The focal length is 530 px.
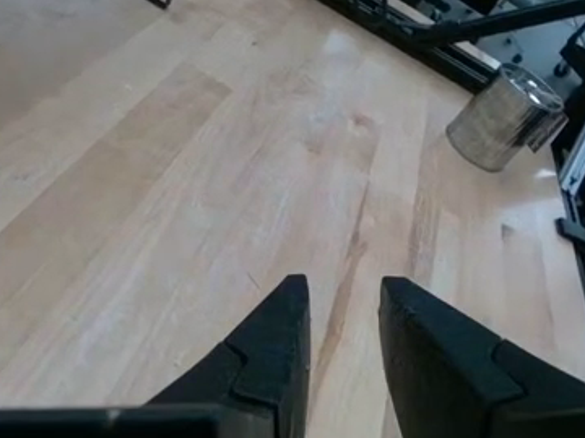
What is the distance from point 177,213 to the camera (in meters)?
0.336

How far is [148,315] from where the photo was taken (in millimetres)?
281

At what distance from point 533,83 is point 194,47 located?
0.345 m

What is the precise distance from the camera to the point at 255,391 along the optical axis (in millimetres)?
62

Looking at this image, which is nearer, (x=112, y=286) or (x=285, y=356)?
(x=285, y=356)

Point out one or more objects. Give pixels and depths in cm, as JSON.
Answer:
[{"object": "metal holder", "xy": [507, 117], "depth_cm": 52.9}]

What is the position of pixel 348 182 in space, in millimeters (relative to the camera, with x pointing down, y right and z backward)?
(-31, 47, -441)

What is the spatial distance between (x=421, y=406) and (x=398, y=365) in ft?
0.036

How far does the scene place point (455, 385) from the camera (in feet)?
0.223

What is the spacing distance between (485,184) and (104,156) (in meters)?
0.384

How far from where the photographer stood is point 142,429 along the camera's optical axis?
1.42 inches

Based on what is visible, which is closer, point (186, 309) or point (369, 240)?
point (186, 309)

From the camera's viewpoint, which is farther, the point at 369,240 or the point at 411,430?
the point at 369,240

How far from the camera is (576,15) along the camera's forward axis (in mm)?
601

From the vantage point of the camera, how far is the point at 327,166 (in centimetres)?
44.2

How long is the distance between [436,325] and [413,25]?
678 millimetres

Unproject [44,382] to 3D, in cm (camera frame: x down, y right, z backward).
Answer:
(7.3, -11.1, -23.8)

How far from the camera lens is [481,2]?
0.930 m
